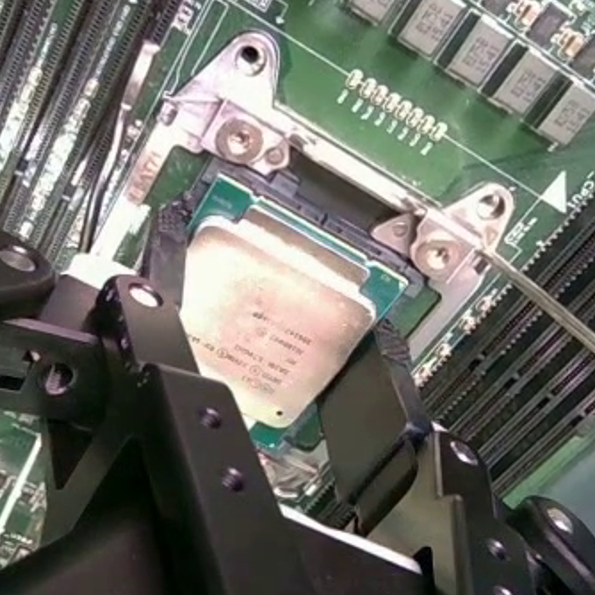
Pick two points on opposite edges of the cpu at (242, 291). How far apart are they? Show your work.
True size ~ 4.2 cm
Opposite edges: (186, 250), (342, 366)
Apparent size = sqrt((342 - 186)**2 + (366 - 250)**2) = 194 px
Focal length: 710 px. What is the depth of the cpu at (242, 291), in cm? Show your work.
Distance from the camera = focal length * true size / apparent size = 710 * 4.2 / 194 = 15.4 cm
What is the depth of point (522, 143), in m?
0.135
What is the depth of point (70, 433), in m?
0.111
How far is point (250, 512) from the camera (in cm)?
7.6
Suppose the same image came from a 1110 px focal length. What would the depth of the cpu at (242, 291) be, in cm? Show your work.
Distance from the camera = focal length * true size / apparent size = 1110 * 4.2 / 194 = 24.0 cm
